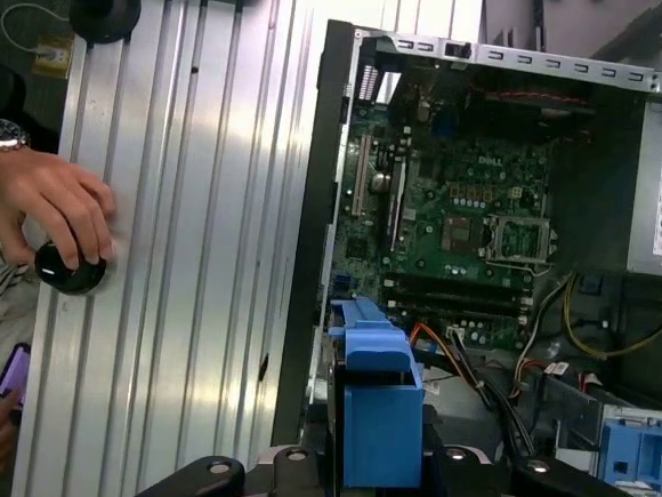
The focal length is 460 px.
what depth is the spot at pixel (x=279, y=431) at
Measure in cm.
Approx. 32.7 cm.
For this image, determine the depth of the spot at pixel (x=616, y=83). Measure in cm.
Approx. 34.0 cm.
depth of the spot at pixel (x=393, y=277)
Measure in cm.
Approx. 47.6 cm.
Tell me how far into the scene the spot at pixel (x=225, y=85) sits, measured from the camera. Measure in cm.
Approx. 51.2 cm.
Estimate the camera's range to the spot at pixel (x=471, y=225). Measure in cm.
Approx. 48.9 cm.
